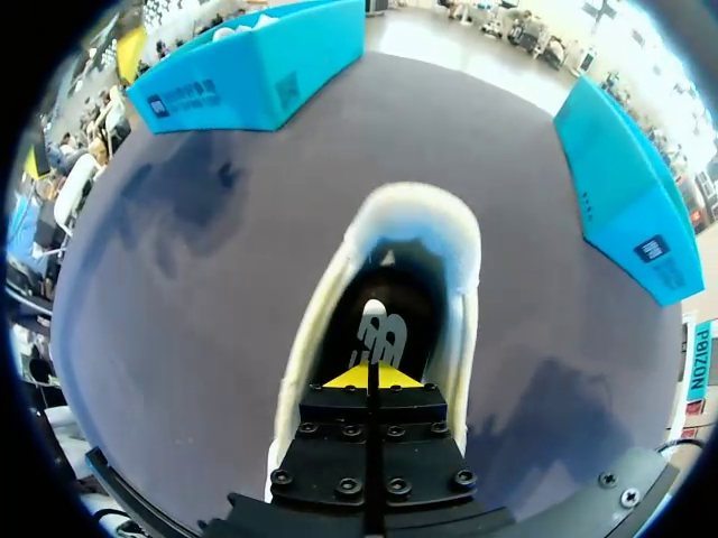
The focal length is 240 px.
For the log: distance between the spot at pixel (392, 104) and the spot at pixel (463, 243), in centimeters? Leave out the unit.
28.5
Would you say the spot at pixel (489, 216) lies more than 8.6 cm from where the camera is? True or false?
True
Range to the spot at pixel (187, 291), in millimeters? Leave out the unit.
172
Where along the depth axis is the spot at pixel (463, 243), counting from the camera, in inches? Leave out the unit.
2.9
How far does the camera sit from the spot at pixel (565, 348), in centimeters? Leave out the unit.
17.4
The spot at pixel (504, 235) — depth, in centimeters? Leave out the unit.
20.4
